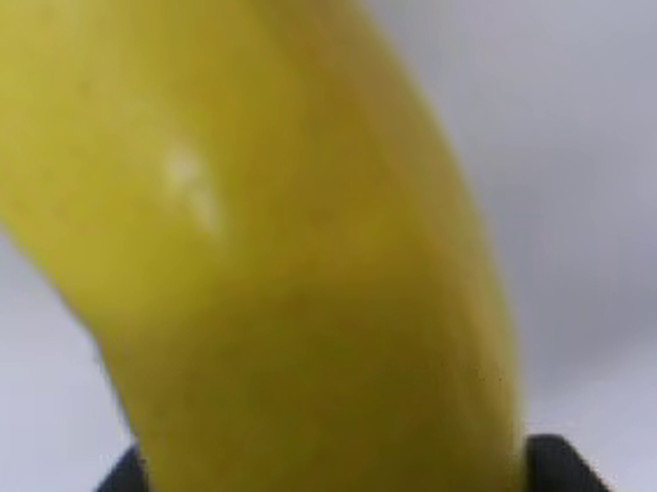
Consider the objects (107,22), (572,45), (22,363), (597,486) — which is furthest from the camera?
(22,363)

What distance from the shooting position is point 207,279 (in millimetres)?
83

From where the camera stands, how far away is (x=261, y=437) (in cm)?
8.9

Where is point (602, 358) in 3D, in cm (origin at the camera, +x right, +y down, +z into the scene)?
(4.5, 1.8, 18.4)

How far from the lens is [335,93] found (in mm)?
82

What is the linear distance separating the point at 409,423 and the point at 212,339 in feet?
0.057

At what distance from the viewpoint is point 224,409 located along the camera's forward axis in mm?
88

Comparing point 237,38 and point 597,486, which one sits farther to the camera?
point 597,486

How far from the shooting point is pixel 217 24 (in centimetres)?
7.8

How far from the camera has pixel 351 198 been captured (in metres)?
0.083

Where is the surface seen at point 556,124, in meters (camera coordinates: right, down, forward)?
(0.031, -0.016, 0.153)

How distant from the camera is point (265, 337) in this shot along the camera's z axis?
0.085 meters

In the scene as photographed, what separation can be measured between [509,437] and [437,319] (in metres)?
0.018

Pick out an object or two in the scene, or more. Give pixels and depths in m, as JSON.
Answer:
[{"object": "banana", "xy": [221, 251], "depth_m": 0.082}]

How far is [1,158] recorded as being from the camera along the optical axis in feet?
0.270

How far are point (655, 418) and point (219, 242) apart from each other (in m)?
0.134

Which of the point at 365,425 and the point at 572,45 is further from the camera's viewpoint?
the point at 572,45
